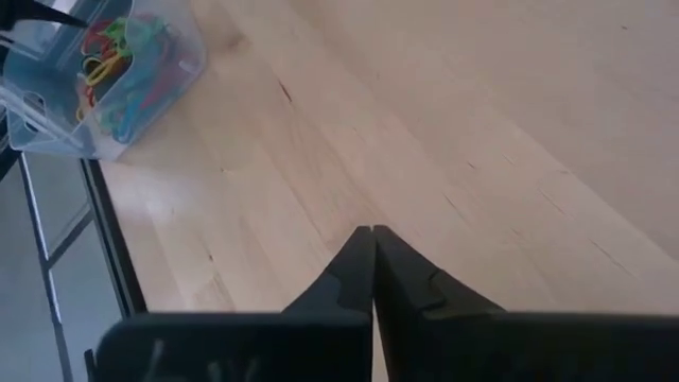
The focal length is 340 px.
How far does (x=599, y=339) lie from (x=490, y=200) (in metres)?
0.177

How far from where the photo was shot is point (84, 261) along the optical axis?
0.373m

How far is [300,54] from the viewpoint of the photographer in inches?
11.27

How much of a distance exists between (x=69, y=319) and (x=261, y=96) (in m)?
0.323

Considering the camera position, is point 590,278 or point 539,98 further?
point 539,98

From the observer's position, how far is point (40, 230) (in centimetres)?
43.1

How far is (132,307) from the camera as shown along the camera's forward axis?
326 mm

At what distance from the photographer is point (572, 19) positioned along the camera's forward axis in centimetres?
19.7

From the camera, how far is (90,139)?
0.364 metres

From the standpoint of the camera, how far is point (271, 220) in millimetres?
270

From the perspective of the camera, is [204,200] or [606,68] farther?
[204,200]

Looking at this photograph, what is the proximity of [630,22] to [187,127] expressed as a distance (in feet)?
1.124

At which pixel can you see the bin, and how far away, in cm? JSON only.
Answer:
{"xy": [160, 101], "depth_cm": 35.3}

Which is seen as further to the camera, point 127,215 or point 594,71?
point 127,215

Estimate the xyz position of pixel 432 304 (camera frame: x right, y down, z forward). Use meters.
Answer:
(0.017, 0.020, 0.062)

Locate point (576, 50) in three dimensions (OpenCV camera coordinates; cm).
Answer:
(13.5, -7.9, 19.3)

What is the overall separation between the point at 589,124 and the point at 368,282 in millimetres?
180

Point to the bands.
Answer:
(111, 64)

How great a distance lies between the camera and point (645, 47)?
0.179 metres
